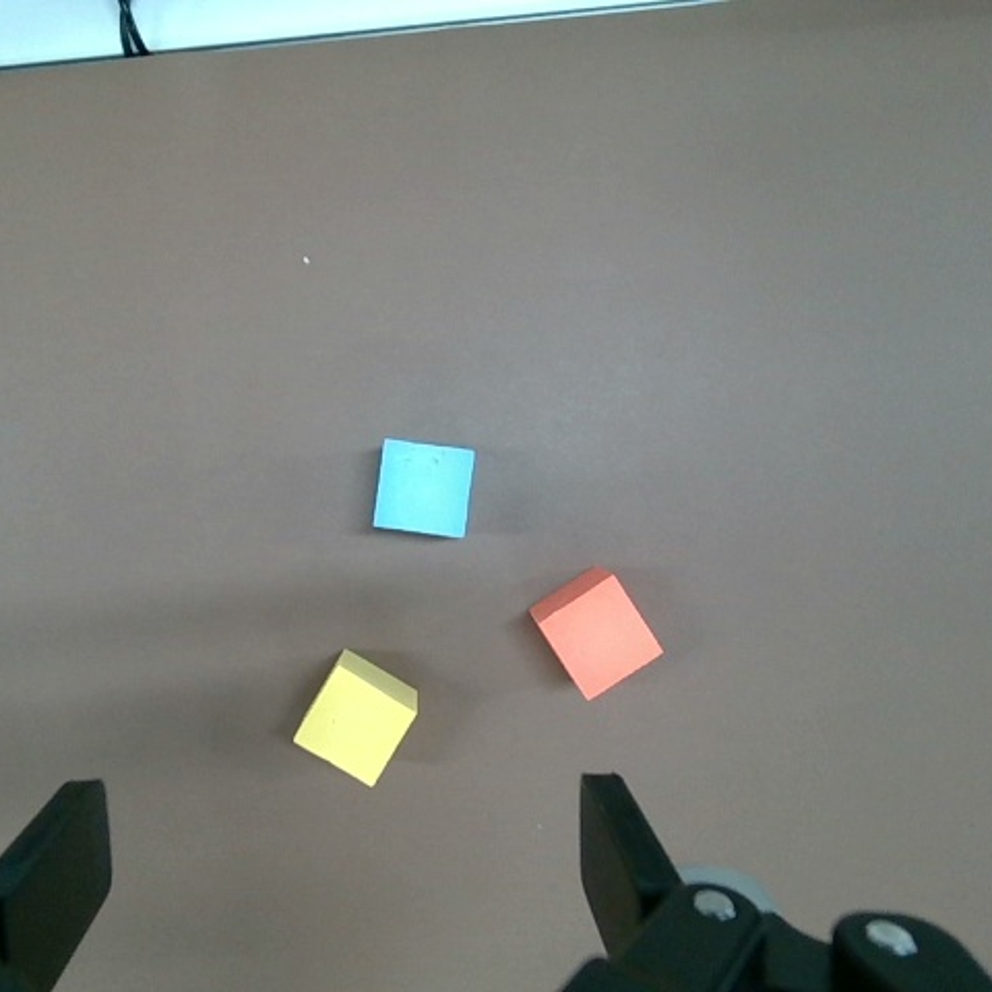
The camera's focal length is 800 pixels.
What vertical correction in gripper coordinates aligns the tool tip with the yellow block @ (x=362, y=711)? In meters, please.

Down 0.123m.

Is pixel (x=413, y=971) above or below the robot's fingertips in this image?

Below.

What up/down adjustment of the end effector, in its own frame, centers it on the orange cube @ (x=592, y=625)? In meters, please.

Down 0.068m.

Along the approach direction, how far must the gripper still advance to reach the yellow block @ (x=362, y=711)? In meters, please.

0.356m.

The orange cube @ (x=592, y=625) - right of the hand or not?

Yes.

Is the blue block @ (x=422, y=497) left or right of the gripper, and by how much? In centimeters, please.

Right 3.1cm.

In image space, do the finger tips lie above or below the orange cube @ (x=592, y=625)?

Below.

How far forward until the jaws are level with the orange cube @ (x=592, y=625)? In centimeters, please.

36.6cm.

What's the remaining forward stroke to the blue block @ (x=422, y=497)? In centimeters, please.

37.1cm.

